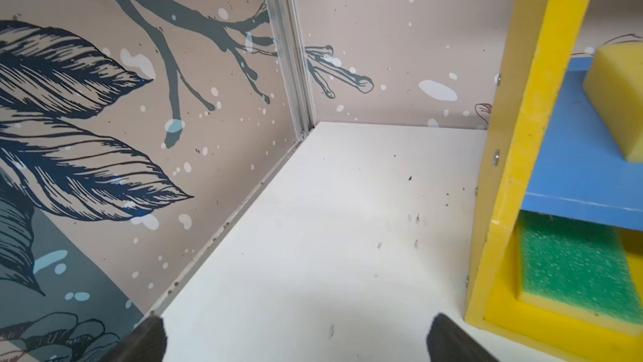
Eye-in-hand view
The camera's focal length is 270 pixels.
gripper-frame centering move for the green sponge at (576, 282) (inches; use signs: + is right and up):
8.8, -3.1
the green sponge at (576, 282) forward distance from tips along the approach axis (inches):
3.5
